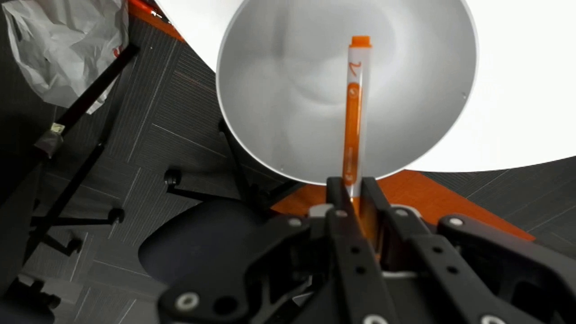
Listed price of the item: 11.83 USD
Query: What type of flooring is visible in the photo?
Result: Dark grey carpet
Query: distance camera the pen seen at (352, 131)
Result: 161 millimeters
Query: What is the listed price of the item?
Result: The listed price of the item is 11.83 USD.
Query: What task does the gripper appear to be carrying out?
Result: Holding a pen over a bowl
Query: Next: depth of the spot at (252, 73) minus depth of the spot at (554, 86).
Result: -51 millimeters
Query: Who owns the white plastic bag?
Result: It is not possible to tell from the photo who owns the plastic bag.
